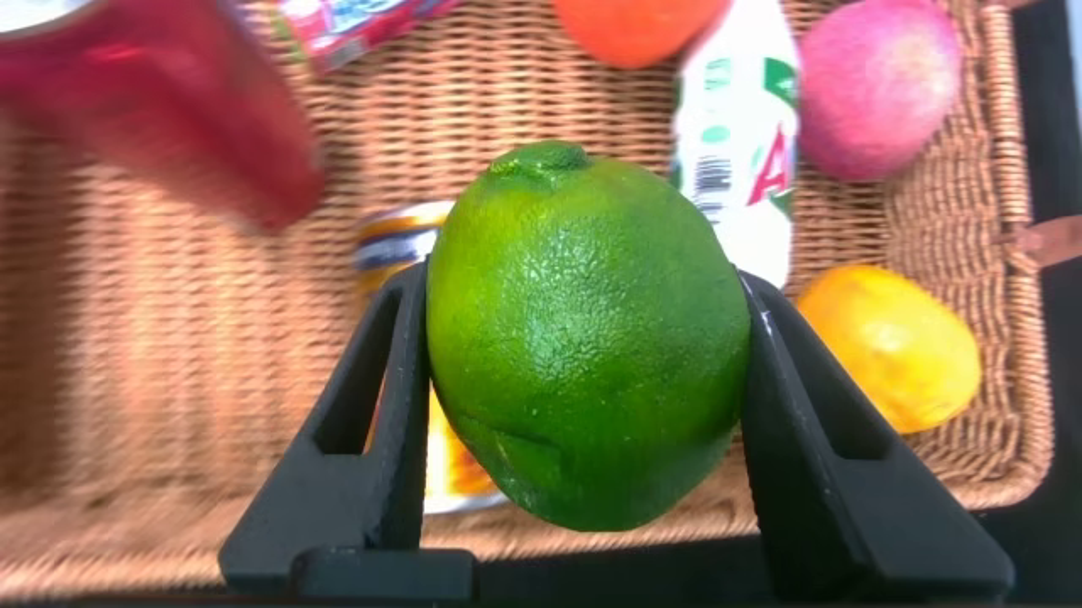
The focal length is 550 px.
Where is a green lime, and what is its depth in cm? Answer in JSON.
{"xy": [587, 330], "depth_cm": 8.9}
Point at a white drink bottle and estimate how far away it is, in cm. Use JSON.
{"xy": [732, 125], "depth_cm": 21.0}
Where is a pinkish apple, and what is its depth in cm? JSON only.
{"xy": [876, 88], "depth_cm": 21.2}
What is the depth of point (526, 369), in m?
0.090
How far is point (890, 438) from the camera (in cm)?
8.6
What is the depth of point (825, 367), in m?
0.099
